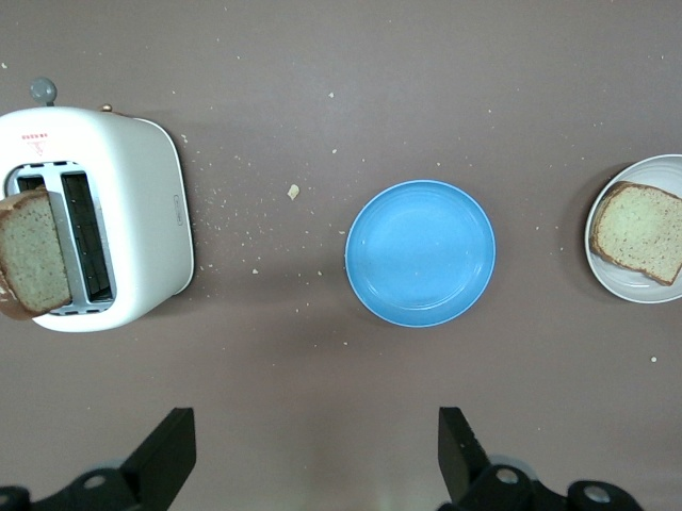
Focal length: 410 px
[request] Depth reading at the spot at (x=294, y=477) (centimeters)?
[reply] 64.1
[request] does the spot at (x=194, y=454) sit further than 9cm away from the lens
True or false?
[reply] true
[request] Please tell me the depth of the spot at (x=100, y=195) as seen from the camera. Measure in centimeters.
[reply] 38.9
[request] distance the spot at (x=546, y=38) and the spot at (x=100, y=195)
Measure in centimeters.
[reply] 54.4
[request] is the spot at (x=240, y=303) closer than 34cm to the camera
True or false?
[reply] false
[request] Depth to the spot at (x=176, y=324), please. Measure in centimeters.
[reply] 58.7
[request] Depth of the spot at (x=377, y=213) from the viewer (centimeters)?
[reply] 54.8
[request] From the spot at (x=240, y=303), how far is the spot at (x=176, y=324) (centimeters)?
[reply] 9.8
